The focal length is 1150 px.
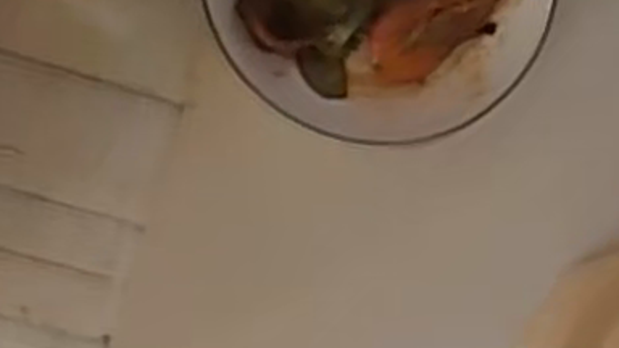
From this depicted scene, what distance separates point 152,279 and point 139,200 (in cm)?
4.9

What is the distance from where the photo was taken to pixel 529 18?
2.208 feet

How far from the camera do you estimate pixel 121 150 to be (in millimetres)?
683

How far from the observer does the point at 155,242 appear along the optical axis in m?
0.690

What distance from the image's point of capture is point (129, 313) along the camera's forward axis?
691 mm

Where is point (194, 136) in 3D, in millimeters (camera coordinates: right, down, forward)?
(-69, -23, 692)

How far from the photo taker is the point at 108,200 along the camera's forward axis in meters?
0.683

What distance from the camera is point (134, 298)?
69.0cm

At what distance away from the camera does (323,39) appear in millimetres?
664

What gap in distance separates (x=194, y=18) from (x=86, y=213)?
13.1cm

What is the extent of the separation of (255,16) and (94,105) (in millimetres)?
109

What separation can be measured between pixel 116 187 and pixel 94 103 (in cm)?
5.1

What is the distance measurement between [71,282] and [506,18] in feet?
0.985

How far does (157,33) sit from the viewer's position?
26.67 inches

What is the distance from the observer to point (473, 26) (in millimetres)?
681

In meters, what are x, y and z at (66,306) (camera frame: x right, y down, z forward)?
(-0.142, 0.078, 0.682)

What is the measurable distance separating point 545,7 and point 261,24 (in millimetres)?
166

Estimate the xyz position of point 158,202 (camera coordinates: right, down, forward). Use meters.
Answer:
(-0.090, 0.017, 0.688)
